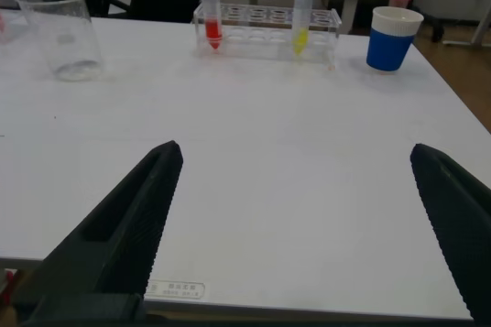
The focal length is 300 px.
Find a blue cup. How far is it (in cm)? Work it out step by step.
Position in the image: (396, 20)
Endpoints: (370, 36), (411, 41)
Apparent size = √((411 − 370)² + (41 − 36)²) = 41 px
Actual size ≈ 6.4 cm
Depth = focal length × actual size / apparent size = 300 × 6.4 / 41 = 46.8 cm
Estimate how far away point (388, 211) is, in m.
0.29
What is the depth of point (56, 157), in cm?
31.8
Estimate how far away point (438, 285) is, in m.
0.24
